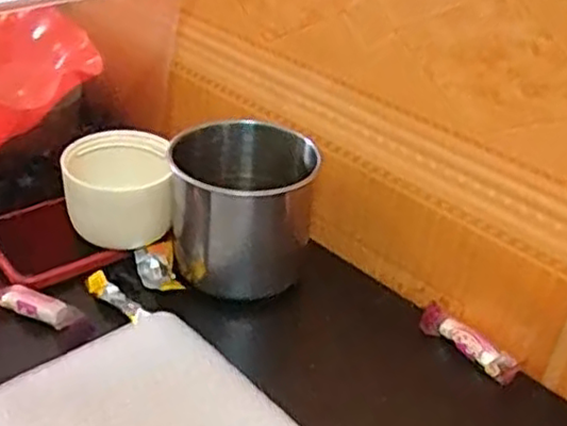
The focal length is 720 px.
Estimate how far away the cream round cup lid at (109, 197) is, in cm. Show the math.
Edge pixels: (117, 129), (117, 250)
Physical size ≈ 7.3 cm
Size in the image = 250 - 129 = 121 px
Depth = focal length · physical size / size in the image = 720 · 7.3 / 121 = 43.4 cm
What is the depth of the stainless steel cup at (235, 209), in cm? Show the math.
Edge pixels: (244, 119), (244, 300)
Physical size ≈ 10.5 cm
Size in the image = 300 - 119 = 181 px
Depth = focal length · physical size / size in the image = 720 · 10.5 / 181 = 41.8 cm
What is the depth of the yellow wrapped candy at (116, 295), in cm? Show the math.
Edge pixels: (89, 275), (139, 320)
Physical size ≈ 3.7 cm
Size in the image = √((139 - 89)² + (320 - 275)²) = 67 px
Depth = focal length · physical size / size in the image = 720 · 3.7 / 67 = 39.8 cm
